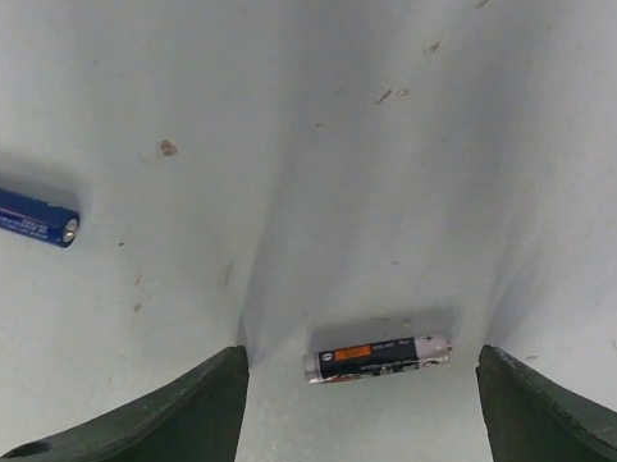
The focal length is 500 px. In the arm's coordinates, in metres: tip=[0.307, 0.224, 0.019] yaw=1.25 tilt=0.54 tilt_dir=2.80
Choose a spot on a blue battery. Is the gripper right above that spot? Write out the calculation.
Blue battery: at (10, 211)
Spot straight below the gripper: (361, 355)
Offset right in the image ≈ -0.087 m
Offset up in the image ≈ 0.046 m
Image right, in the arm's axes = (cos(yaw), sin(yaw)) = (cos(1.25), sin(1.25)) = (0.315, 0.949)
Image up, in the arm's axes = (-sin(yaw), cos(yaw)) = (-0.949, 0.315)
Move = offset right × image right + offset up × image up = -0.087 × (0.315, 0.949) + 0.046 × (-0.949, 0.315) = (-0.071, -0.068) m
Target = tip + move = (0.307, 0.224) + (-0.071, -0.068) = (0.236, 0.156) m
Distance to move = √((-0.071)² + (-0.068)²) = 0.098 m
Lined up (within 0.02 m)? 0.098 ≥ 0.02, so no
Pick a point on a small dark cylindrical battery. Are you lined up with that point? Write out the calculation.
Small dark cylindrical battery: at (380, 358)
Spot straight below the gripper: (361, 355)
Offset right in the image ≈ 0.006 m
Offset up in the image ≈ 0.002 m
Image right, in the arm's axes = (cos(yaw), sin(yaw)) = (cos(1.25), sin(1.25)) = (0.315, 0.949)
Image up, in the arm's axes = (-sin(yaw), cos(yaw)) = (-0.949, 0.315)
Move = offset right × image right + offset up × image up = 0.006 × (0.315, 0.949) + 0.002 × (-0.949, 0.315) = (0.000, 0.006) m
Target = tip + move = (0.307, 0.224) + (0.000, 0.006) = (0.307, 0.230) m
Distance to move = √(0.000² + 0.006²) = 0.006 m
Lined up (within 0.02 m)? 0.006 < 0.02, so yes
